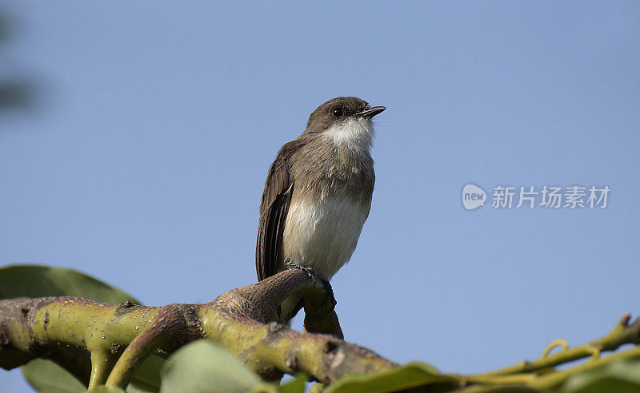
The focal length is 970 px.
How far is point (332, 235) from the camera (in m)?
0.53
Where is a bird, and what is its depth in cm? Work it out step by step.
Location: (319, 192)
Edges: (282, 317), (356, 98)
Size in the image = sqrt((356 - 282)^2 + (317 - 98)^2) = 231 px
Actual size: about 13.0 cm
Distance = focal length * actual size / size in the image = 970 * 13.0 / 231 = 54.6 cm
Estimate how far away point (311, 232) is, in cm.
53.0
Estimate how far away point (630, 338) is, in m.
0.26
